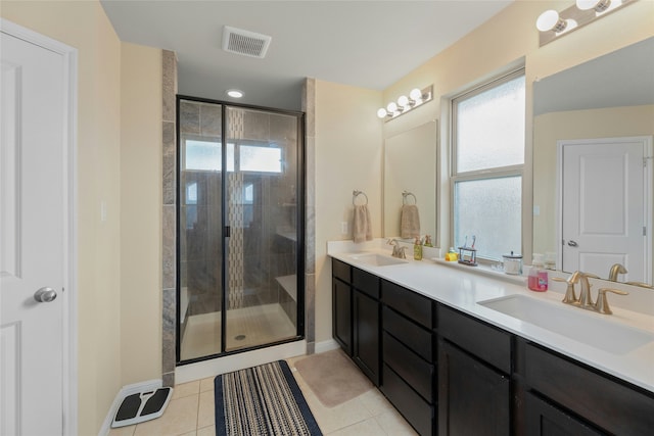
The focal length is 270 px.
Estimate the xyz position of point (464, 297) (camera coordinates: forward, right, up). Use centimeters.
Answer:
(134, 69, -40)

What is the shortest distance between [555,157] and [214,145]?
7.50 ft

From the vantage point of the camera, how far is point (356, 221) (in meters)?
2.59

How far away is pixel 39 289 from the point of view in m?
1.19

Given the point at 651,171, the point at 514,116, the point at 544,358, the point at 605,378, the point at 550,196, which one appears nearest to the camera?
the point at 605,378

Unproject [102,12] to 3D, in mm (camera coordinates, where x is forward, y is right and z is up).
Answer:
(1581, -1328, 1216)

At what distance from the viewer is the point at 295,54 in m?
2.07

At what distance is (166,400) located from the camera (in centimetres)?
185

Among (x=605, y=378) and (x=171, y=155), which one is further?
(x=171, y=155)

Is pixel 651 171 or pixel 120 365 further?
pixel 120 365

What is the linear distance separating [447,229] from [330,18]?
173 cm

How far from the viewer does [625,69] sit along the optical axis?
118 cm

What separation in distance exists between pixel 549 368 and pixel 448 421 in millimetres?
639

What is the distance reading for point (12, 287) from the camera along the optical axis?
1.12 meters

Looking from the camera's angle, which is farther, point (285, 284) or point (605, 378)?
point (285, 284)

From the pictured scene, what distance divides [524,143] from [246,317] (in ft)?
8.16

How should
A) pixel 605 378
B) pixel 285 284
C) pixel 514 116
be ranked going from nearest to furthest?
pixel 605 378 → pixel 514 116 → pixel 285 284

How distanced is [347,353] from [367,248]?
98cm

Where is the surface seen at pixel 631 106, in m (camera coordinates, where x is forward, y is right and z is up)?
(1.15, 1.31, 0.48)

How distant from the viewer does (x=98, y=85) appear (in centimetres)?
150

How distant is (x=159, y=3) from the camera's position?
1.56 m

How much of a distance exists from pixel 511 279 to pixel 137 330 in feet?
8.27

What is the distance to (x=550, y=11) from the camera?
4.41ft
